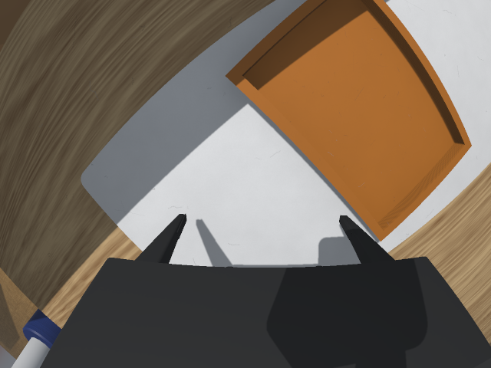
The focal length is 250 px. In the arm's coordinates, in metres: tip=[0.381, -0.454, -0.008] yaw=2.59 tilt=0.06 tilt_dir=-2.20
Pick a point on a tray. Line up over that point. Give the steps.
Tray: at (357, 105)
Where the gripper would land: (263, 208)
Gap right in the picture ≈ 0.062 m
Gap up in the picture ≈ 0.077 m
Picture right, in the arm's axes = (cos(yaw), sin(yaw)) = (cos(2.59), sin(2.59)) = (-0.852, 0.524)
Picture up, in the arm's axes = (-sin(yaw), cos(yaw)) = (-0.524, -0.852)
Move = gap right × picture right + gap up × picture up = 0.062 × (-0.852, 0.524) + 0.077 × (-0.524, -0.852) = (-0.093, -0.033) m
New position = tip + move = (0.381, -0.454) + (-0.093, -0.033) = (0.288, -0.487) m
Length of the move = √((-0.093)² + (-0.033)²) = 0.099 m
Lined up to begin with (within 0.02 m)? 0.099 ≥ 0.02, so no
